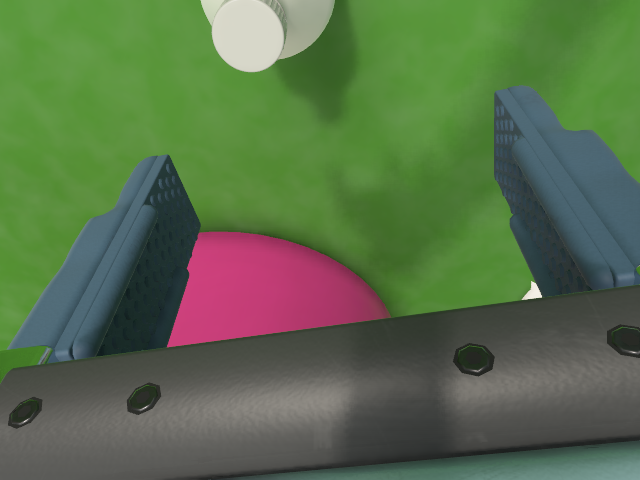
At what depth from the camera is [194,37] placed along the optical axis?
20.27 inches

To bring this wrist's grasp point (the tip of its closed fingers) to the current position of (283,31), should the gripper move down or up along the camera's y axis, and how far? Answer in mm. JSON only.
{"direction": "up", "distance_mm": 79}

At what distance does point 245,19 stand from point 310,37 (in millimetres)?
94

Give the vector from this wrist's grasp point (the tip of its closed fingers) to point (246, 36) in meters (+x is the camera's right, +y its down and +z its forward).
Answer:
(-0.040, -0.077, 0.092)

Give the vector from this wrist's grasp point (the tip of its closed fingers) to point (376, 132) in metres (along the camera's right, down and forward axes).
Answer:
(0.062, -0.102, 0.428)

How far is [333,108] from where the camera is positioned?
562mm

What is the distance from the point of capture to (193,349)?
0.072 m

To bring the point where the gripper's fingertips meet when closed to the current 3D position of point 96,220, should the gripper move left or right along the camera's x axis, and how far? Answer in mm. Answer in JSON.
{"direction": "left", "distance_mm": 61}

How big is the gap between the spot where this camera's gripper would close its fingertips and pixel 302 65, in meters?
0.414

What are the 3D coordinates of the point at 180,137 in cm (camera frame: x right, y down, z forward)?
(-16.4, -12.1, 58.6)

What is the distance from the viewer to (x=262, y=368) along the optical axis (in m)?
0.066

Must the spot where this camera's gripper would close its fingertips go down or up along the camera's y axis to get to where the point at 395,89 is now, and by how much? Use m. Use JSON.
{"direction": "up", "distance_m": 0.143}

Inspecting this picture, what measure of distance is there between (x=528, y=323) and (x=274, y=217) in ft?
1.975

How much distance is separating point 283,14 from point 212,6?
7.2 cm

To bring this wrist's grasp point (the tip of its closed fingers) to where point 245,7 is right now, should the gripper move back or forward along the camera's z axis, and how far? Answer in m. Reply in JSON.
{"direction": "forward", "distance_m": 0.084}

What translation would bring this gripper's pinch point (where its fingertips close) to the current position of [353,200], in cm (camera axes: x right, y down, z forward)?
(3.9, -2.8, 48.7)

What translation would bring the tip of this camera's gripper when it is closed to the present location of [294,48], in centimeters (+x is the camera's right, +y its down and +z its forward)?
(-2.1, -10.2, 17.3)

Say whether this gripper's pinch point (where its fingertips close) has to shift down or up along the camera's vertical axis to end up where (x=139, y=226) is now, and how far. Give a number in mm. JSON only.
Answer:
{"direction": "down", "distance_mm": 20}

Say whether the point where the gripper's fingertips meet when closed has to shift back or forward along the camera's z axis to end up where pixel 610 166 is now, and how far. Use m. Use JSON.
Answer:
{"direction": "back", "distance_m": 0.053}

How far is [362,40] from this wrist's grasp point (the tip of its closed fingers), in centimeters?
40.9
